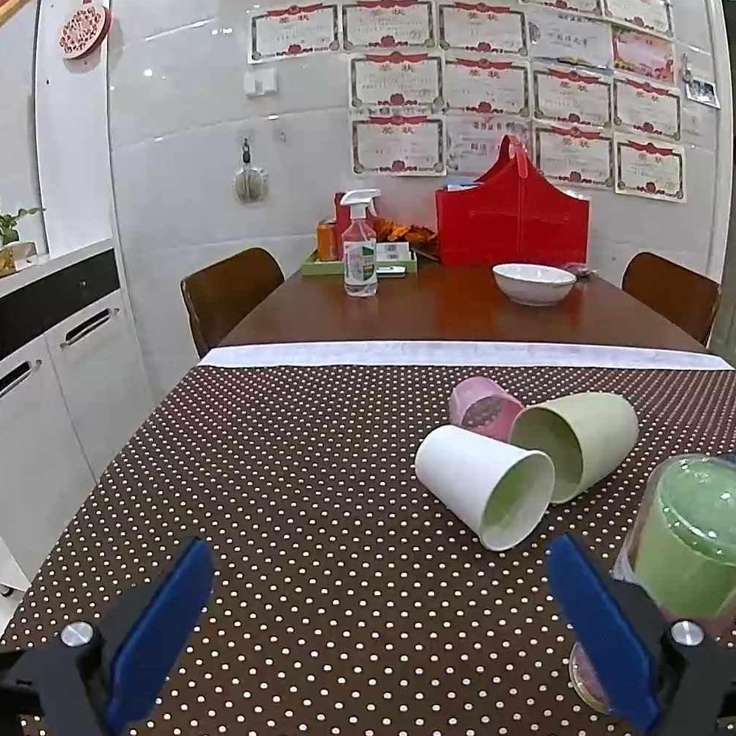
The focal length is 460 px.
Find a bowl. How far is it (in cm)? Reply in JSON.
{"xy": [534, 283], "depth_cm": 78.7}
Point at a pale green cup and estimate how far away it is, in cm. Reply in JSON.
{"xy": [579, 431], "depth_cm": 30.6}
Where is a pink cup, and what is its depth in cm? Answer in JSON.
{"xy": [483, 405], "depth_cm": 36.9}
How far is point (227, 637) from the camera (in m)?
0.246
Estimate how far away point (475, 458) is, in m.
0.301
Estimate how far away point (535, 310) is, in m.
0.797
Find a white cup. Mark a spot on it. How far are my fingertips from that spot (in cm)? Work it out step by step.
Where the fingertips would meet: pixel (377, 534), depth ~ 13.1 cm
White cup: pixel (486, 486), depth ~ 27.8 cm
Ahead = object depth - fingertip depth = 27.8 - 13.1 = 14.7 cm
Right of the fingertips ~ 6.8 cm
Down from the fingertips ~ 1.0 cm
Total distance = sqrt(ahead**2 + right**2 + down**2) = sqrt(14.7**2 + 6.8**2 + 1.0**2) = 16.2 cm
